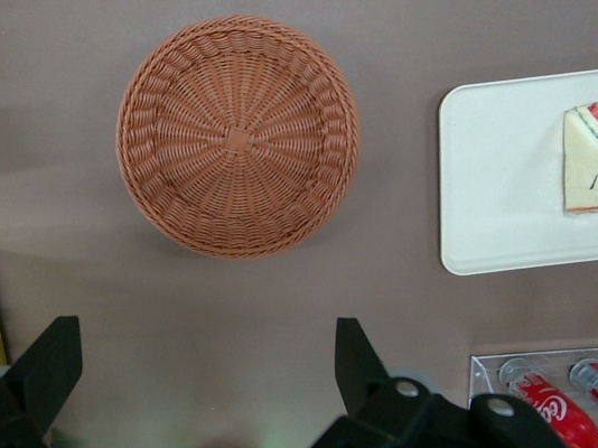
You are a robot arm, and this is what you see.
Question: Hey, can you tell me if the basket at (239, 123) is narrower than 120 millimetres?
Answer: no

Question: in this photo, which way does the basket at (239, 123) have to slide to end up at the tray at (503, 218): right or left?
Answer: right

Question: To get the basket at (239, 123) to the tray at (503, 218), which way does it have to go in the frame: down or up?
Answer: down

